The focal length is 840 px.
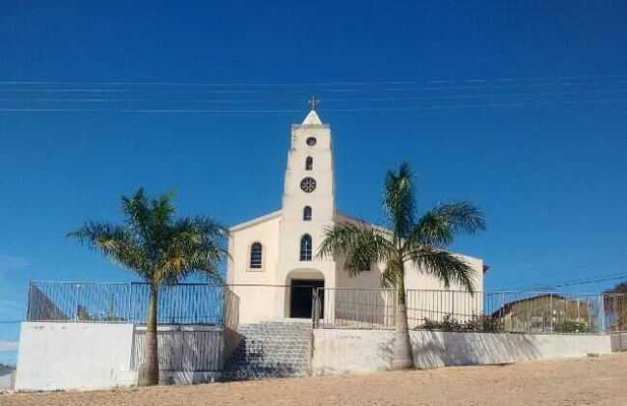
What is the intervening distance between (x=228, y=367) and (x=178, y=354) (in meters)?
1.52

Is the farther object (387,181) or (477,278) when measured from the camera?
(477,278)

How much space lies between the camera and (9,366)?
3209 cm

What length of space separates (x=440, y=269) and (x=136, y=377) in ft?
30.2

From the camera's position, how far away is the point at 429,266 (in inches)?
963

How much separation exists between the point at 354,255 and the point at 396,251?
122 cm

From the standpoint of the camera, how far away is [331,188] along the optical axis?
3472cm

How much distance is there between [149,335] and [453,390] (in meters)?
8.32

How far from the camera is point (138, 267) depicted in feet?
76.6

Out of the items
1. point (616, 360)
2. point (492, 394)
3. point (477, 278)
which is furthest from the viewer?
point (477, 278)

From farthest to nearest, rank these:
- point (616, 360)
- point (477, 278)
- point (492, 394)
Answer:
point (477, 278)
point (616, 360)
point (492, 394)

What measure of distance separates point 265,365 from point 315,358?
5.53ft

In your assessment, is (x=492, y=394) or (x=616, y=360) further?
(x=616, y=360)

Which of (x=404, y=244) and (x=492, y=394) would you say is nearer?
(x=492, y=394)

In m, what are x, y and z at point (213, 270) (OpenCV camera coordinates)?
(-2.78, 1.88, 23.44)

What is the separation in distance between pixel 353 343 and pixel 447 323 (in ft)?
10.5

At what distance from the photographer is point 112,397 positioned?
20.2m

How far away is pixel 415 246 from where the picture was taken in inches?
949

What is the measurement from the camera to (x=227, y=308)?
83.7 ft

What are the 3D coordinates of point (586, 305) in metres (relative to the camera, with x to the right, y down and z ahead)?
(8.24, 3.08, 25.39)

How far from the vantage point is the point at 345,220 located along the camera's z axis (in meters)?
35.7

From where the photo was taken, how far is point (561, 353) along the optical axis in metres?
24.9

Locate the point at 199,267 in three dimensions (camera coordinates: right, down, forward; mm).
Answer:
(-3157, 1785, 23266)
